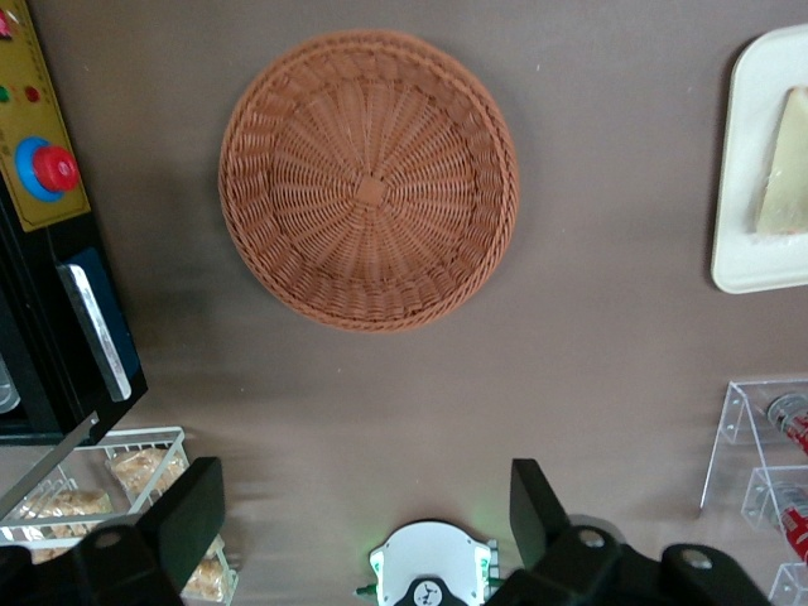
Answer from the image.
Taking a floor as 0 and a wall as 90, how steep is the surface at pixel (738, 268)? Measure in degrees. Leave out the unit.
1
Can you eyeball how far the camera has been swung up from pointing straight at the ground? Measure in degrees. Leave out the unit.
25
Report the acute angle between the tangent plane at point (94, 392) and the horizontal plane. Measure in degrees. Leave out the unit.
84
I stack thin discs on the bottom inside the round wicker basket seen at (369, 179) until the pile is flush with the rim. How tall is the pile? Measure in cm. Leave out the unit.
4.5
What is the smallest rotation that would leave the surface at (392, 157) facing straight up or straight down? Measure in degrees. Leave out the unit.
0
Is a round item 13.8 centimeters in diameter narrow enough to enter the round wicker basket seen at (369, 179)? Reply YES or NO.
YES.
